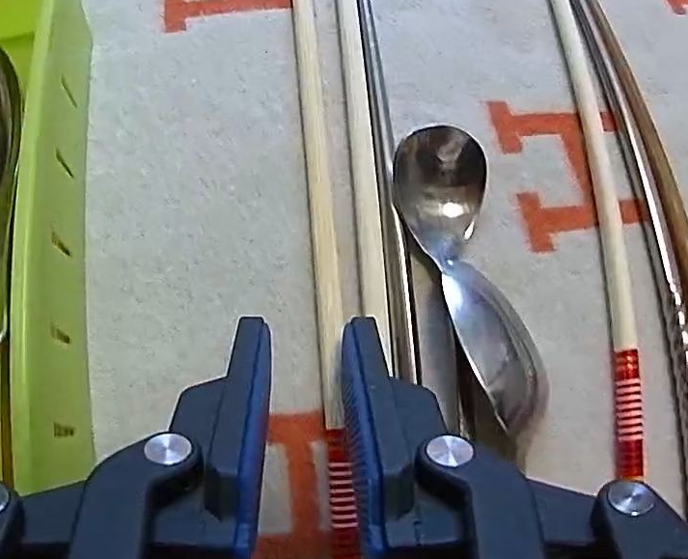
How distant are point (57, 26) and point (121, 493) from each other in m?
0.100

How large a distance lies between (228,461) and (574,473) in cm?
9.3

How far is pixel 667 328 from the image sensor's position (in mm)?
145

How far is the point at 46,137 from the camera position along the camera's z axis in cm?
10.8

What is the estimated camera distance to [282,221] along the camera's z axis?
0.482ft

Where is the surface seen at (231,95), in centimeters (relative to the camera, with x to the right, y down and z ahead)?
(-3.1, -5.0, 15.5)

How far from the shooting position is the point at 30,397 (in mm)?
91

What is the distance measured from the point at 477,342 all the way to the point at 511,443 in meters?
0.026

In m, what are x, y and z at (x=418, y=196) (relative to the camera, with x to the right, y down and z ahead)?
(0.018, -0.020, 0.144)

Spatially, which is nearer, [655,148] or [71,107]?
[71,107]

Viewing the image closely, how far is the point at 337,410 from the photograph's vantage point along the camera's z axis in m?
0.136

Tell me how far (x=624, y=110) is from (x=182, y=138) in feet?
0.427

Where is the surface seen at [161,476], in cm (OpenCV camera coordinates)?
(-2.5, 2.8, 7.8)

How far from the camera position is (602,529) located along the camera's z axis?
70mm

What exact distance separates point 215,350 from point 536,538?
9.0 centimetres

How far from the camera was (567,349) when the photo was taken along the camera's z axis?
0.469ft

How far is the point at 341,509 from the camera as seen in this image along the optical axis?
5.13 inches

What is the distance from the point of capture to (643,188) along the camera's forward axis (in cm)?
15.5

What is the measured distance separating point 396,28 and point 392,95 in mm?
24

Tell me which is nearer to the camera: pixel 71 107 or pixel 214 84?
pixel 71 107

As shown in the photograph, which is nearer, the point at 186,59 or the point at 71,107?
the point at 71,107
